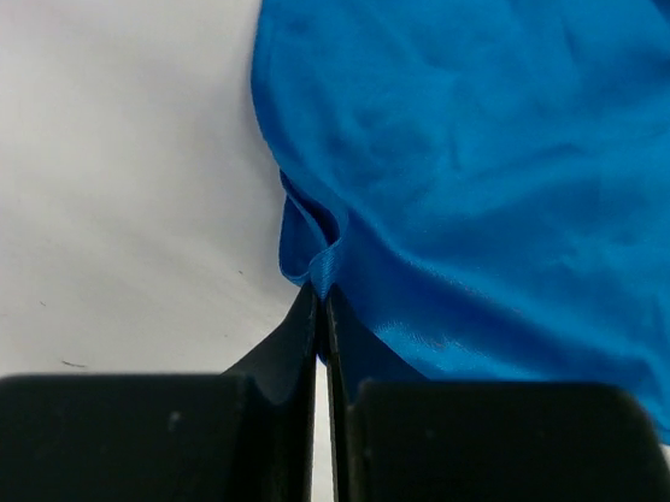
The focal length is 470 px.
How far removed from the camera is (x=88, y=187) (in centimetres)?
17.6

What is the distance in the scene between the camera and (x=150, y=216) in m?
0.18

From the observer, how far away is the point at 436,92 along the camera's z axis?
0.549ft

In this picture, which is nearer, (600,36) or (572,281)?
(600,36)

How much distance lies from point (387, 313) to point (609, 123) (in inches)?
4.26

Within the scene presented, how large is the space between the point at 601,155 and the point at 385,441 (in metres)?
0.18

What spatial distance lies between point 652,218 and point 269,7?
16.2 centimetres

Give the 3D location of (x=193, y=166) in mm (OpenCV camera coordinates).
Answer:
(-53, -32, 174)

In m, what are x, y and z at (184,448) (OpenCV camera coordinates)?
(-0.010, 0.013, 0.030)

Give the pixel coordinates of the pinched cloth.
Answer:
(319,264)

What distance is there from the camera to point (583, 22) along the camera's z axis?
16.0cm

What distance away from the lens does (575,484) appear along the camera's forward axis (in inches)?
1.14

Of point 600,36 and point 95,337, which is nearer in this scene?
point 600,36

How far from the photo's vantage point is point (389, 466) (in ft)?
0.10

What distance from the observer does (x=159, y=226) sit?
18.1cm

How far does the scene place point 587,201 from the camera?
0.17 meters

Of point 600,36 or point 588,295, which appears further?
point 588,295
